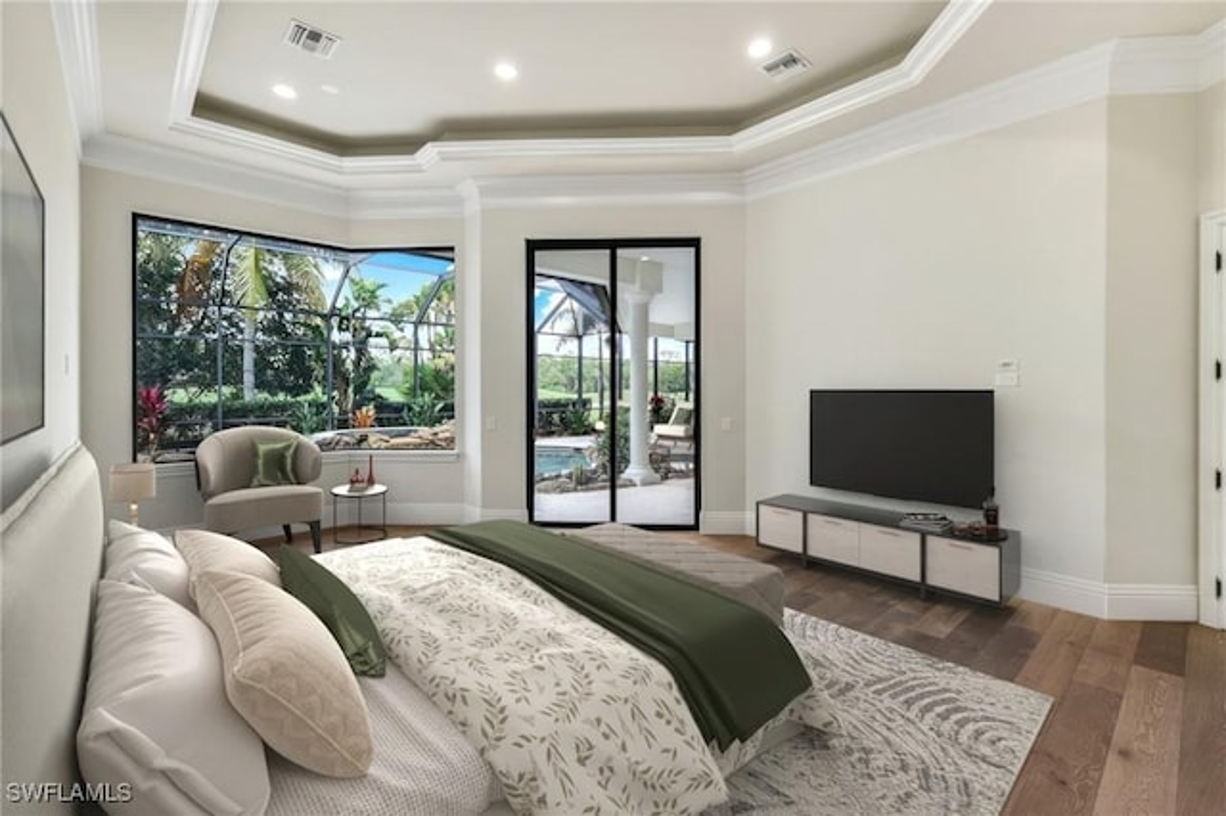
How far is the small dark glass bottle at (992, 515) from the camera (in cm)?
352.9
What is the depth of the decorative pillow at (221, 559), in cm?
196.9
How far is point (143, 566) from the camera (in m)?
1.800
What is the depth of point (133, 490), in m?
3.418
